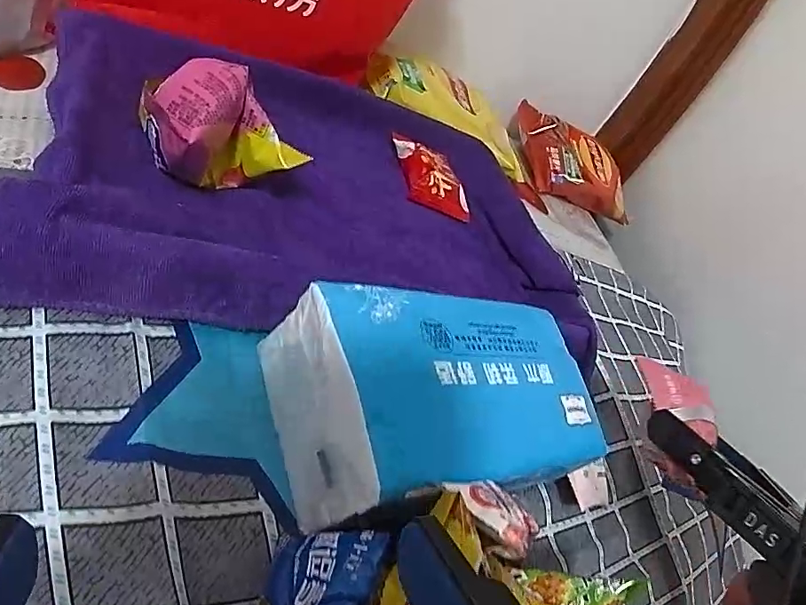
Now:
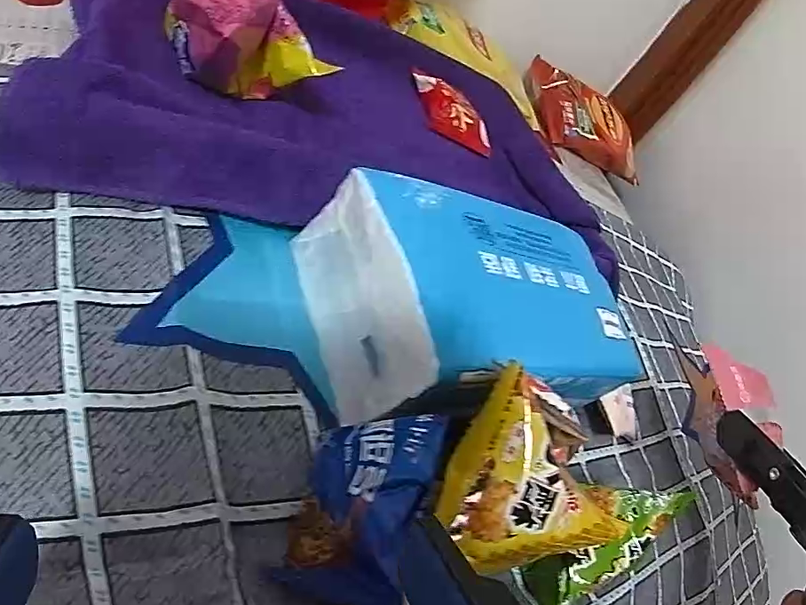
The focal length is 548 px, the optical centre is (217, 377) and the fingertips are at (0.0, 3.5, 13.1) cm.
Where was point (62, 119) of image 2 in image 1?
[35, 242]
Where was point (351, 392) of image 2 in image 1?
[308, 497]
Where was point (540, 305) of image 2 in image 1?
[496, 405]
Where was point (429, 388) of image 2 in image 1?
[372, 507]
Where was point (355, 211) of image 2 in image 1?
[313, 328]
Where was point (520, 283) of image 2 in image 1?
[476, 388]
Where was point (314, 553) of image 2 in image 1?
out of view
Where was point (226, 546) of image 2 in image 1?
out of view
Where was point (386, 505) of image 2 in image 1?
out of view
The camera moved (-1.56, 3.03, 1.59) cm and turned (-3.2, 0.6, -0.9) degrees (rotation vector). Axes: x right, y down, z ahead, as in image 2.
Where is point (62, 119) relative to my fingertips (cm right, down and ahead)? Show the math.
Match in image 1: (35, 242)
Lens distortion: too large to triangulate
Estimated depth ≈ 17.5 cm
Right of the camera ≈ -5.6 cm
Down from the camera ≈ -9.3 cm
From the fingertips = (right, down, depth) − fingertips = (-5.6, -9.3, 17.5) − (0.0, 3.5, 13.1) = (-5.6, -12.8, 4.4) cm
Is that point where the fingertips would close? no
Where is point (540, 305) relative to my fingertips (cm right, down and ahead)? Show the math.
Match in image 1: (496, 405)
Lens distortion: too large to triangulate
Estimated depth ≈ 18.2 cm
Right of the camera ≈ 12.4 cm
Down from the camera ≈ -2.8 cm
From the fingertips = (right, down, depth) − fingertips = (12.4, -2.8, 18.2) − (0.0, 3.5, 13.1) = (12.4, -6.3, 5.1) cm
Is that point where the fingertips would close? no
